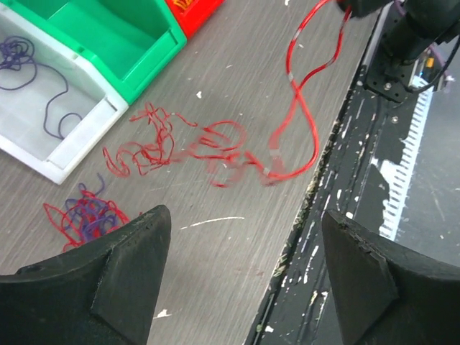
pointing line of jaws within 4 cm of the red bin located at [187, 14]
no

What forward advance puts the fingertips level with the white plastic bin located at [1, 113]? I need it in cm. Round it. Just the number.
21

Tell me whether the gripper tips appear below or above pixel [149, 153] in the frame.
below

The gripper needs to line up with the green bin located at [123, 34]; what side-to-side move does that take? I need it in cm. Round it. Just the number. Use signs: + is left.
17

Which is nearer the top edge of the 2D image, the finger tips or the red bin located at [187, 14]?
the red bin located at [187, 14]

